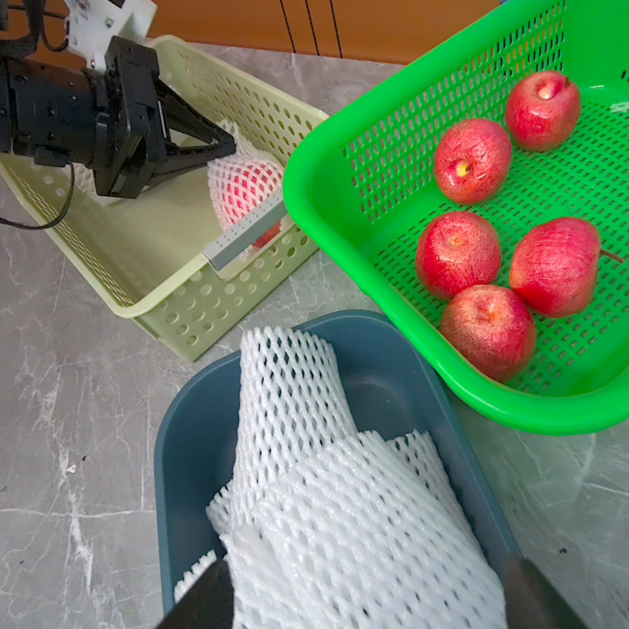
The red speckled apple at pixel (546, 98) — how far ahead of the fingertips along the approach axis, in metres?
0.349 m.
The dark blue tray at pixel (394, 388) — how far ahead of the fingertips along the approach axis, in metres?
0.202 m.
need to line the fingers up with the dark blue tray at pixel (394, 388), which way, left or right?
Right.
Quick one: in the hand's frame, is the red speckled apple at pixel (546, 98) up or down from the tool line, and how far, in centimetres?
Up by 8.9 cm.
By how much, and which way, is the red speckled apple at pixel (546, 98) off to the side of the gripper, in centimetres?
Right by 14.4 cm.
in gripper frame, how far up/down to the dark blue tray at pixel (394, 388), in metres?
Down by 0.084 m.
